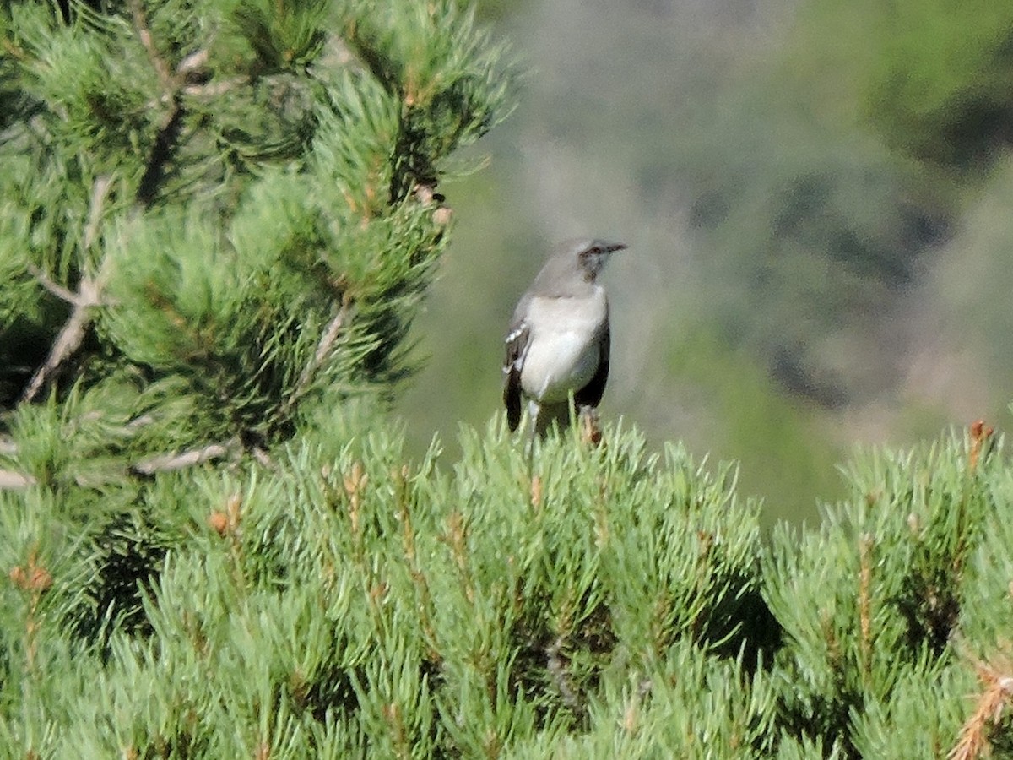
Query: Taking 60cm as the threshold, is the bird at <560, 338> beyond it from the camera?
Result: yep
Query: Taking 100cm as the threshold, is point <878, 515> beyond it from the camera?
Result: nope
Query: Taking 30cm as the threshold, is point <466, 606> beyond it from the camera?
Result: yep
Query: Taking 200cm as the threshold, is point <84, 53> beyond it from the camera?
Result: nope
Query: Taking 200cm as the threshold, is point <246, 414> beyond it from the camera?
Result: nope
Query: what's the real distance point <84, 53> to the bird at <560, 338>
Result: 53.0cm
